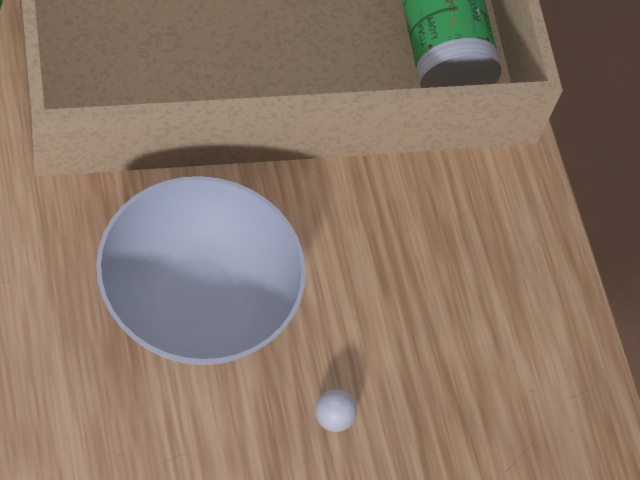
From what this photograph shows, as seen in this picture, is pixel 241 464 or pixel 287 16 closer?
pixel 241 464

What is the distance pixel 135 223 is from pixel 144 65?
0.153 meters

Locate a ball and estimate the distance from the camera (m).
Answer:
[336, 410], 1.063 m

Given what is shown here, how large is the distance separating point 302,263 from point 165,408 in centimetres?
13.6

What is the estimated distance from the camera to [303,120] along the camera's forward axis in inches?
44.65

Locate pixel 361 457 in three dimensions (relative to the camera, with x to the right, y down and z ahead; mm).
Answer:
(28, 148, 1080)

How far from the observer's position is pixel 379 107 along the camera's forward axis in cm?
113.4

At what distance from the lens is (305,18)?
124.0 cm

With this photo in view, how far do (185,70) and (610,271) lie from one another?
93.9cm

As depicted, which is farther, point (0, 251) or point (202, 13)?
point (202, 13)

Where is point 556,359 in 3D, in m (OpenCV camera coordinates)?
(0.169, 0.085, 1.135)

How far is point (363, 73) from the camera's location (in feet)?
4.015

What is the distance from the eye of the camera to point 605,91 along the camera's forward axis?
2128 mm

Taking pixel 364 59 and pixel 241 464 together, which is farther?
pixel 364 59

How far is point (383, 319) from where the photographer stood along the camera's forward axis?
1.131m

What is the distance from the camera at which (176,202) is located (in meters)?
1.117

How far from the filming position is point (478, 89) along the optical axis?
1.143 m

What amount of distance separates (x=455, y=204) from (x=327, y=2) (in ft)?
0.650
